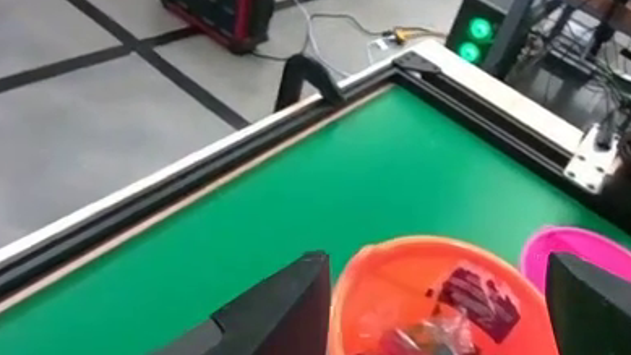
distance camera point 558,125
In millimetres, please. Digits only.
784
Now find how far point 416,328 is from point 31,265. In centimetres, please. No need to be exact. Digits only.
30
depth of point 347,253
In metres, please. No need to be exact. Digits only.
0.53
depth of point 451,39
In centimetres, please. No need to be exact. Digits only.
237
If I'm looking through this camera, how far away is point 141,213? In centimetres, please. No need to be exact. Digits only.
51
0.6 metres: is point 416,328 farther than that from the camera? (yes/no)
No
